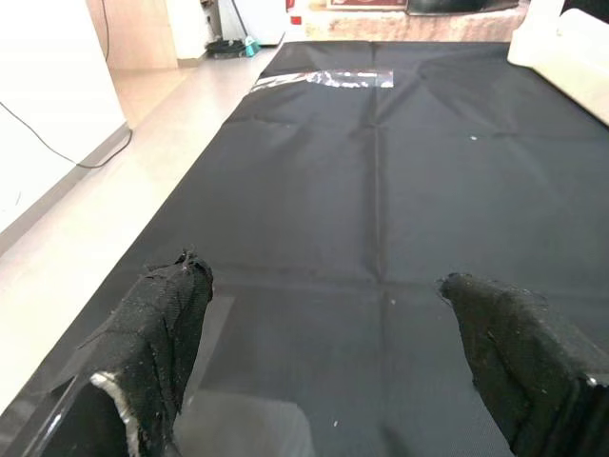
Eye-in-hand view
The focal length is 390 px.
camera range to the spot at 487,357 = 8.3 cm
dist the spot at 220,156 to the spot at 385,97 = 22.1 cm
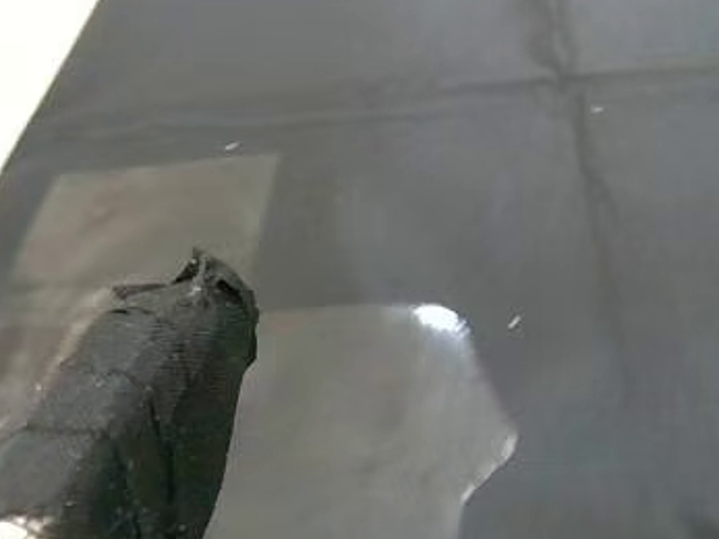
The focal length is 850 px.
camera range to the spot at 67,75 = 28.3 cm
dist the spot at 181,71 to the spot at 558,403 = 16.8 cm
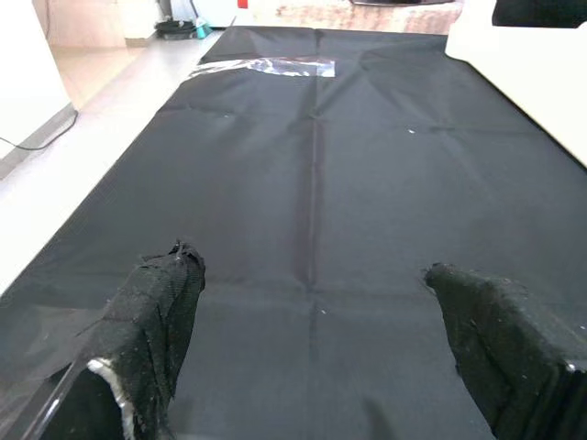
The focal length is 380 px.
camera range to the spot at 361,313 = 20.6 cm
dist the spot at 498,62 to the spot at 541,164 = 18.9 cm
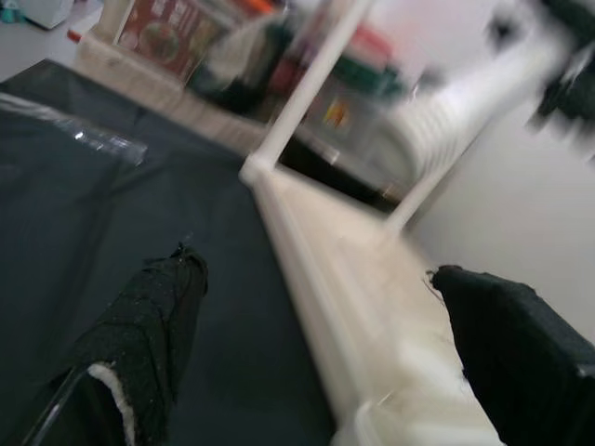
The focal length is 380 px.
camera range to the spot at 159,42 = 90.9 cm
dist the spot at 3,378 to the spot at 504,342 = 24.1 cm
